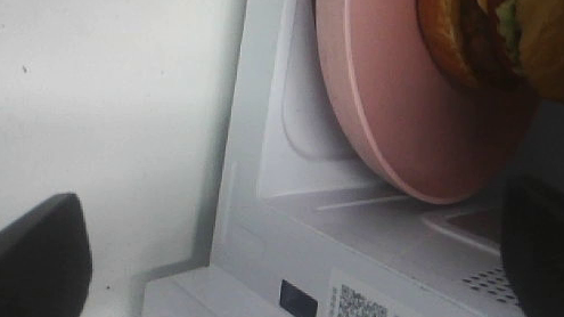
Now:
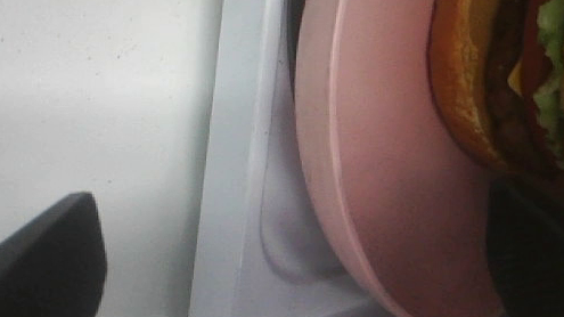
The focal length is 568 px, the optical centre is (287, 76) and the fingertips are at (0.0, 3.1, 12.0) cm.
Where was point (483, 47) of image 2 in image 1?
out of view
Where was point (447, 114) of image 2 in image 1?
[429, 35]
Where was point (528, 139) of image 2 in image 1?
[490, 50]
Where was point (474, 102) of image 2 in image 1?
[451, 21]
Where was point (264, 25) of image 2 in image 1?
out of view
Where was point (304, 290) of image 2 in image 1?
[316, 166]
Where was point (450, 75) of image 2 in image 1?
[433, 0]
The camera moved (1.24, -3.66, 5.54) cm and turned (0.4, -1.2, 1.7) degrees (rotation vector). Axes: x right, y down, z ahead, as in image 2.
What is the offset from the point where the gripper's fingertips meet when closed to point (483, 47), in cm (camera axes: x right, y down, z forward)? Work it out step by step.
Match in image 1: out of view, so can't triangulate
Depth ≈ 21.7 cm
Right of the camera = (x - centre x) * depth / focal length = (483 - 287) * 21.7 / 568 = 7.5 cm
Down from the camera = (y - centre y) * depth / focal length = (47 - 76) * 21.7 / 568 = -1.1 cm
From the fingertips = (right, down, depth) - fingertips = (7.5, -1.1, 21.7) - (0.0, 3.1, 12.0) = (7.5, -4.2, 9.7) cm
Between the fingers? no
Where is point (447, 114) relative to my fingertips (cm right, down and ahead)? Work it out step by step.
Match in image 1: (429, 35)
Lens distortion: small
Corrected for the turn = (429, 35) rotated by (-0.4, 1.2, -1.7) degrees = (440, 34)
Parallax in y = 34 - 114 = -80 px
Pixels from centre = 34 - 76 = -42 px
Depth = (focal length * move down - pixels from centre * move ahead) / parallax = (568 * (-3.66) - (-42) * 5.54) / (-80) = (-2078.88 - (-232.68)) / (-80) = -1846.2 / (-80) = 23.1 cm
Right of the camera = (x - centre x) * depth / focal length = (447 - 287) * 23.1 / 568 = 6.5 cm
Down from the camera = (y - centre y) * depth / focal length = (114 - 76) * 23.1 / 568 = 1.5 cm
From the fingertips = (right, down, depth) - fingertips = (6.5, 1.5, 23.1) - (0.0, 3.1, 12.0) = (6.5, -1.6, 11.1) cm
Between the fingers? no
